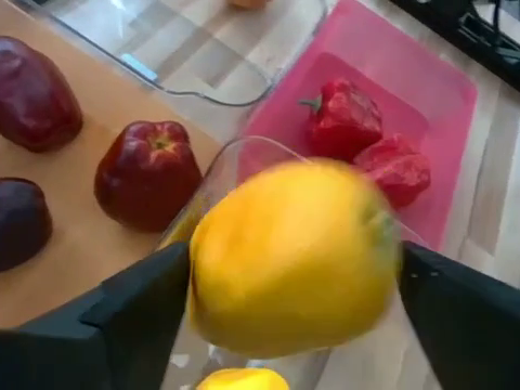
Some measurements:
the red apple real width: 6 cm
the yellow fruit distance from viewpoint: 9 cm
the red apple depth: 22 cm
